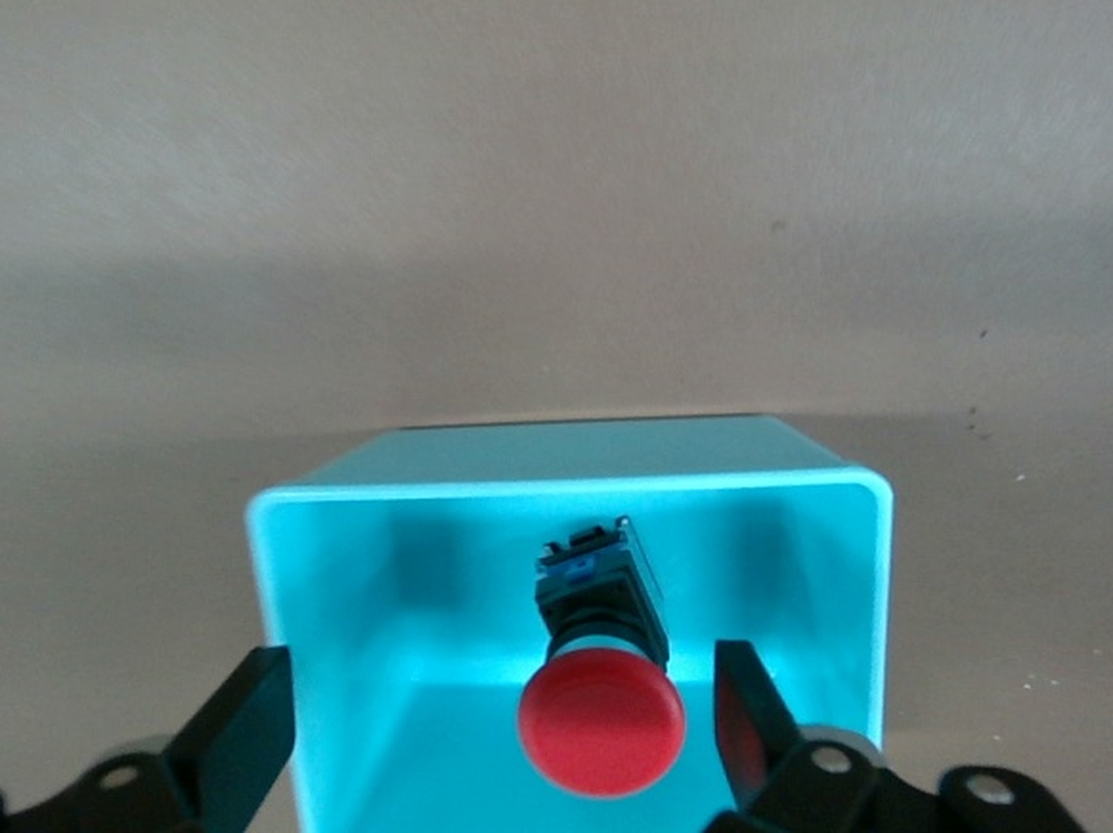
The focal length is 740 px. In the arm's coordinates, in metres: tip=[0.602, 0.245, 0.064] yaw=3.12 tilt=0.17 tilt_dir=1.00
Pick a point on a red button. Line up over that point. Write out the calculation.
Red button: pixel (597, 717)
Going straight down, the gripper lands at: (540, 524)
Gap right in the image ≈ 0.020 m
Gap up in the image ≈ -0.012 m
Image right, in the arm's axes = (cos(yaw), sin(yaw)) = (cos(3.12), sin(3.12)) = (-1.000, 0.022)
Image up, in the arm's axes = (-sin(yaw), cos(yaw)) = (-0.022, -1.000)
Move = gap right × image right + gap up × image up = 0.020 × (-1.000, 0.022) + (-0.012) × (-0.022, -1.000) = (-0.020, 0.012) m
Goal = tip + move = (0.602, 0.245) + (-0.020, 0.012) = (0.582, 0.257) m
Distance to move = √((-0.020)² + 0.012²) = 0.023 m
Lined up already (within 0.02 m)? 0.023 ≥ 0.02, so no
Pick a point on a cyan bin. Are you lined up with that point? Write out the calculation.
Cyan bin: pixel (859, 545)
Going straight down, the gripper lands at: (540, 524)
Gap right in the image ≈ 0.080 m
Gap up in the image ≈ 0.022 m (measured parallel to the ground, though from here the point appears below the landing spot)
Image right, in the arm's axes = (cos(yaw), sin(yaw)) = (cos(3.12), sin(3.12)) = (-1.000, 0.022)
Image up, in the arm's axes = (-sin(yaw), cos(yaw)) = (-0.022, -1.000)
Move = gap right × image right + gap up × image up = 0.080 × (-1.000, 0.022) + 0.022 × (-0.022, -1.000) = (-0.080, -0.020) m
Goal = tip + move = (0.602, 0.245) + (-0.080, -0.020) = (0.522, 0.225) m
Distance to move = √((-0.080)² + (-0.020)²) = 0.082 m
Lined up (within 0.02 m)? 0.082 ≥ 0.02, so no
